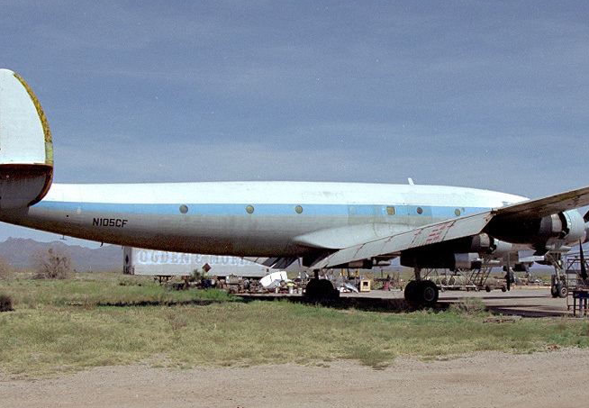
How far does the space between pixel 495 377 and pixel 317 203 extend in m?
13.0

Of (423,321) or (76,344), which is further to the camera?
(423,321)

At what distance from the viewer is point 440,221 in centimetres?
2227

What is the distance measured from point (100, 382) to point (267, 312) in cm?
877

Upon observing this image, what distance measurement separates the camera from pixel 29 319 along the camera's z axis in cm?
1454

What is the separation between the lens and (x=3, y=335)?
1177 cm

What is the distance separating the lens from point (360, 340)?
1186cm

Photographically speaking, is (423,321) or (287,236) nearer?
(423,321)

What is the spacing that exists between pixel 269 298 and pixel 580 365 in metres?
16.4

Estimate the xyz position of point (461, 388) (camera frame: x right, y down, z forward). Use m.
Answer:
(2.07, 2.29, 7.57)

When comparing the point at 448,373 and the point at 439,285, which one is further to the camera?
the point at 439,285

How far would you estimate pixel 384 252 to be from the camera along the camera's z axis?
18.6 m

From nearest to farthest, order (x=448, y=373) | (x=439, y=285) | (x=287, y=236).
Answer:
(x=448, y=373)
(x=287, y=236)
(x=439, y=285)

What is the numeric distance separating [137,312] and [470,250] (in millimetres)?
10054

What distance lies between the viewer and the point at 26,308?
57.6 feet

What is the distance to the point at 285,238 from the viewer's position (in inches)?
802

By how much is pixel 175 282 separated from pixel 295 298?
65.3ft

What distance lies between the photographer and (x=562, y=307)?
21.3 metres

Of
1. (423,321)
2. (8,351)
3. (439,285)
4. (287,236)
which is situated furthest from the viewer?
(439,285)

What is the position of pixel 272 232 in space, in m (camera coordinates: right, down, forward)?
(-0.70, 0.94, 20.06)

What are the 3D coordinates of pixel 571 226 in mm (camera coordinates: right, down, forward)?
(9192, 750, 20416)

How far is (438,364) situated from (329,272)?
82.1ft

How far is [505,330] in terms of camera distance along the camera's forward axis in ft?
43.2
